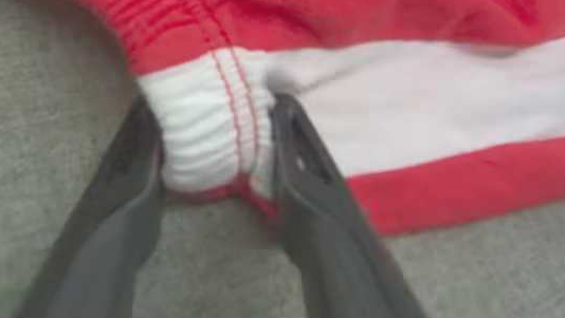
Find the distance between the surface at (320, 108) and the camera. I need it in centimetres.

11.6 centimetres, roughly.

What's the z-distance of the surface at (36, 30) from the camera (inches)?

Close to 4.1 inches.

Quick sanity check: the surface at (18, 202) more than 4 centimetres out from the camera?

yes

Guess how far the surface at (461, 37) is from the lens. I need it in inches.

Maybe 5.3 inches.

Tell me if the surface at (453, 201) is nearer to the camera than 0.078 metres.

no

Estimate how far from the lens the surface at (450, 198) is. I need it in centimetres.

Roughly 12.7 centimetres from the viewpoint.

